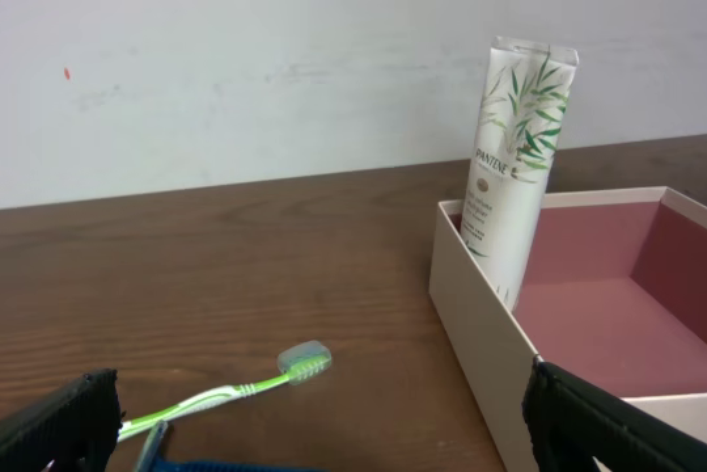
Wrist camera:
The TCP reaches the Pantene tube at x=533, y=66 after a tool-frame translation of 0.126 m right, 0.054 m up and 0.191 m forward.
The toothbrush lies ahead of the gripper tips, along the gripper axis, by 0.171 m.
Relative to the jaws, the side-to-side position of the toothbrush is 0.006 m left.
